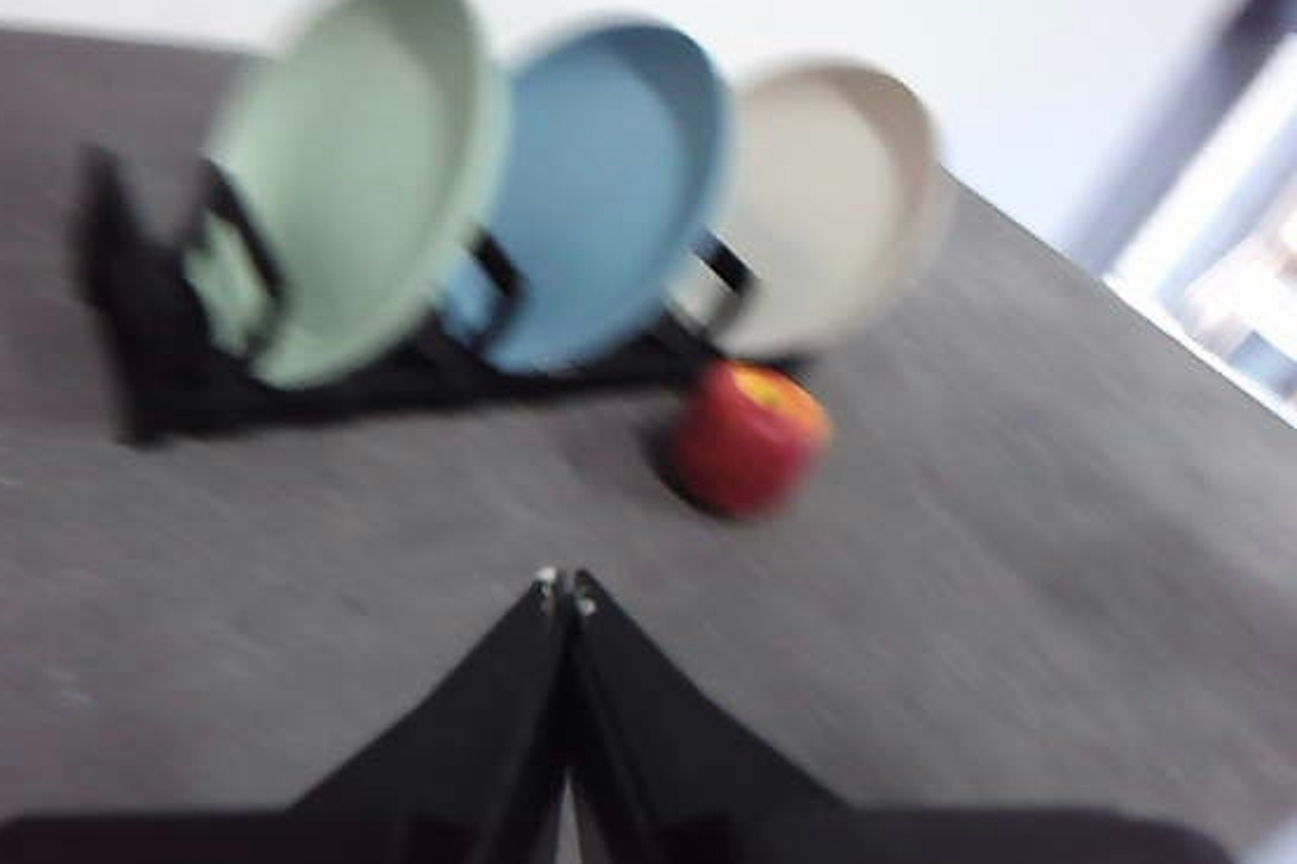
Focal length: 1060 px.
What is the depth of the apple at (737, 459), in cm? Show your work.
Real span ≈ 7.8 cm
Opposite edges: (713, 509), (781, 373)
Span in the image = √((781 − 713)² + (509 − 373)²) = 152 px
Distance = focal length × real span / span in the image = 1060 × 7.8 / 152 = 54.4 cm
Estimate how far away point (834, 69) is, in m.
0.675
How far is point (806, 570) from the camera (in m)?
0.540
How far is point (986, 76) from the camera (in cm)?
130.3
